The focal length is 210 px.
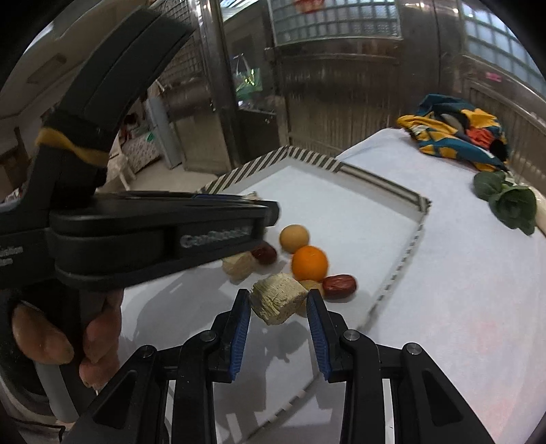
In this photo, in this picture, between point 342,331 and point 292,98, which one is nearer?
point 342,331

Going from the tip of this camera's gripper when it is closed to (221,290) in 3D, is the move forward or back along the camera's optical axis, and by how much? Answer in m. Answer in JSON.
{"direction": "forward", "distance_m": 0.051}

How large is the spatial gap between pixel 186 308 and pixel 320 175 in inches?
9.40

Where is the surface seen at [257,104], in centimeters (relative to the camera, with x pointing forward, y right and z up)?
(139.0, -13.3, 107.8)

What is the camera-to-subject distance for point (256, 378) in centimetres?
12.6

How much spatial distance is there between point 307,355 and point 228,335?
81 mm

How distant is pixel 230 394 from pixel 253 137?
1.775 meters

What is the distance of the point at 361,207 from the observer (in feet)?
0.766

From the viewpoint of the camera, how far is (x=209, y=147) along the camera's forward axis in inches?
72.87

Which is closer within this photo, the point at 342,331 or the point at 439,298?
the point at 342,331

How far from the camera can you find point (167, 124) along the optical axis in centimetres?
199.6

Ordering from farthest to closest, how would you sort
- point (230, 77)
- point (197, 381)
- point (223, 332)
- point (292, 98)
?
point (230, 77) → point (292, 98) → point (223, 332) → point (197, 381)

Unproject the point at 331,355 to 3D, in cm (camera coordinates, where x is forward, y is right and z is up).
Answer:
(7.0, 2.2, -4.3)

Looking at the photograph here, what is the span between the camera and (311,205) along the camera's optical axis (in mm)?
247

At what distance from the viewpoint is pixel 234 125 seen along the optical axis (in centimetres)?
165.0

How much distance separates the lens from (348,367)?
64 millimetres

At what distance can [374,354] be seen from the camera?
6.4 cm

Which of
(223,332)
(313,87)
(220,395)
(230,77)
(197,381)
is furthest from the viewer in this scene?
(230,77)

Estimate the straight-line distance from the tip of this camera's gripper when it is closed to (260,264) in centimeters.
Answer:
6.9

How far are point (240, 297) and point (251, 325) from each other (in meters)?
0.058

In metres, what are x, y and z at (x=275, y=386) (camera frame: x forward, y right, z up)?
(0.121, 0.000, -0.100)

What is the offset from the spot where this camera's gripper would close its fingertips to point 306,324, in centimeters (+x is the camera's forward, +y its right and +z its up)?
(2.2, 2.3, -2.6)

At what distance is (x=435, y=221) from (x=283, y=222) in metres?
0.193

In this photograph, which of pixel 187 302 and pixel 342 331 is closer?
pixel 342 331

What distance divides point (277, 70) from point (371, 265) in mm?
1081

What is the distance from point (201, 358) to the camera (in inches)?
2.50

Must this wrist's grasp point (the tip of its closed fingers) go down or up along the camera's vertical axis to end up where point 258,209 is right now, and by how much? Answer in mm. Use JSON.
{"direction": "up", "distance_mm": 49}
